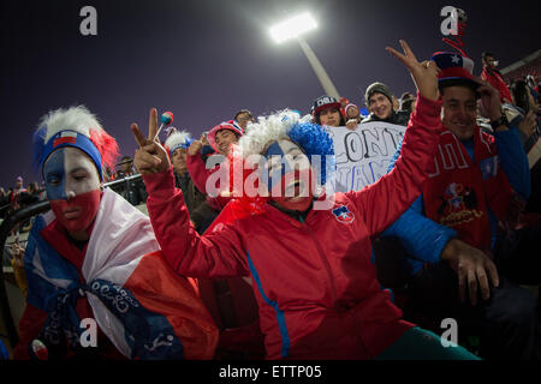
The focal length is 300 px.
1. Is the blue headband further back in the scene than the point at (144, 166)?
yes
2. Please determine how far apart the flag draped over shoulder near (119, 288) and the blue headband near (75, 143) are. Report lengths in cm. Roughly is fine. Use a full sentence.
The 3D distance between the flag draped over shoulder near (119, 288) and the blue headband near (75, 143) comes to 44cm.
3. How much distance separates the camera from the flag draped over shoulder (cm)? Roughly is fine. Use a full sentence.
The depth at the flag draped over shoulder is 80cm.
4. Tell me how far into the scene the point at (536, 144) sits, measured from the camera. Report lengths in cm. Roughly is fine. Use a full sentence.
The distance between the lens and the point at (536, 144) is 125cm.
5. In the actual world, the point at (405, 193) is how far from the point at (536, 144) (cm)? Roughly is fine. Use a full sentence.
The estimated distance from the point at (536, 144) to the point at (405, 193) is 78cm.
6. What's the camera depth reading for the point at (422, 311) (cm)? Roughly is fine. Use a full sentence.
From the viewpoint of this photo, the point at (422, 311) is 102cm away.
